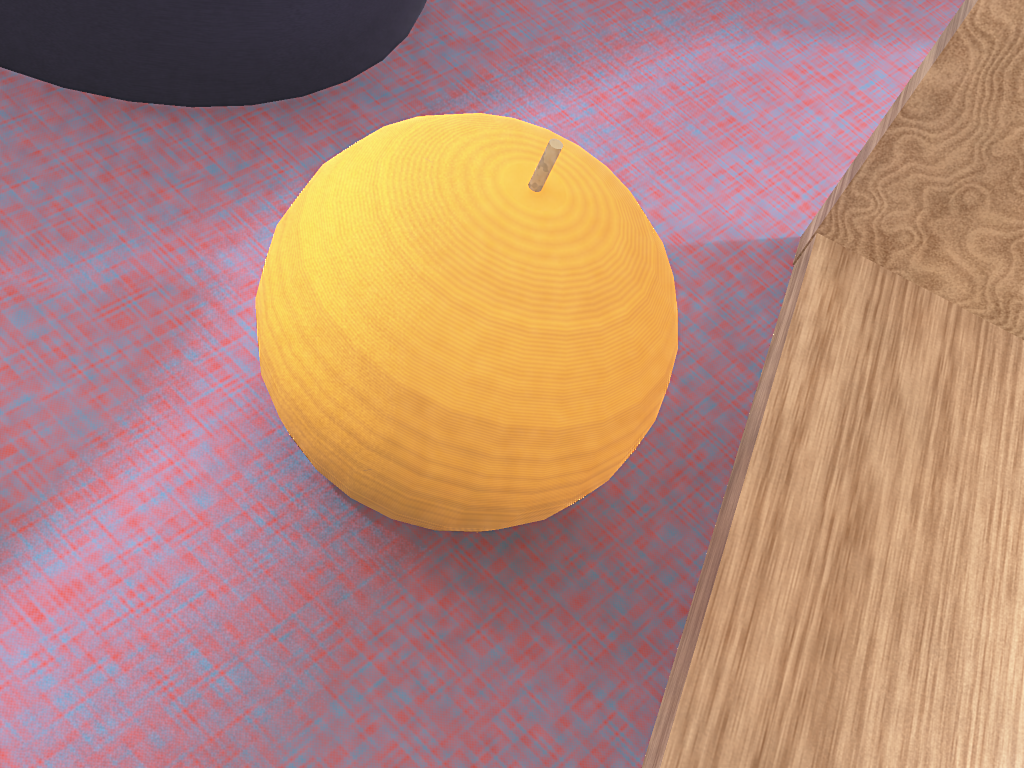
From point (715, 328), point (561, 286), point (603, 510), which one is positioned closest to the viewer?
point (561, 286)

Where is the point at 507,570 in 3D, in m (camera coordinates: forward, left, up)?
(0.302, 0.001, -0.037)

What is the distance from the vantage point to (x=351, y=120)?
0.370 m

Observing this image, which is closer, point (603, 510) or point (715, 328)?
point (603, 510)

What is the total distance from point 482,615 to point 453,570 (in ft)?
0.035

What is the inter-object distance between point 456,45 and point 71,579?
0.631 feet

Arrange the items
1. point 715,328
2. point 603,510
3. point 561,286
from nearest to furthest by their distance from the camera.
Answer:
point 561,286 < point 603,510 < point 715,328

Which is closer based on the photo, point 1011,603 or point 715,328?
point 1011,603

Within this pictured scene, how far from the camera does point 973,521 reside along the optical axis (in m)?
0.339

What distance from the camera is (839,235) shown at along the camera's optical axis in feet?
1.257

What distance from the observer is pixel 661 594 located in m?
0.312

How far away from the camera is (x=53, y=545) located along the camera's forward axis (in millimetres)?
271

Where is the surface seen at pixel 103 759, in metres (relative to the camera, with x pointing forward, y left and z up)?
(0.250, 0.067, -0.061)

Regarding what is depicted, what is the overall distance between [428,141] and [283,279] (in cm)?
3.5

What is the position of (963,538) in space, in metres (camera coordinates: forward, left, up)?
(0.334, -0.098, -0.034)

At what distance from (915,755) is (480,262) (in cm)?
12.9

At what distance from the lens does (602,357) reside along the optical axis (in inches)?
10.18

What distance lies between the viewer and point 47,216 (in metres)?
0.318

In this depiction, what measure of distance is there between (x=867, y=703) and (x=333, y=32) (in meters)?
0.190

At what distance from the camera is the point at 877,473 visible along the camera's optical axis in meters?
0.338

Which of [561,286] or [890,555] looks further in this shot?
[890,555]

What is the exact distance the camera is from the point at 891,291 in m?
0.380

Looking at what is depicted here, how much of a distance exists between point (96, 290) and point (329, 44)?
0.289 feet
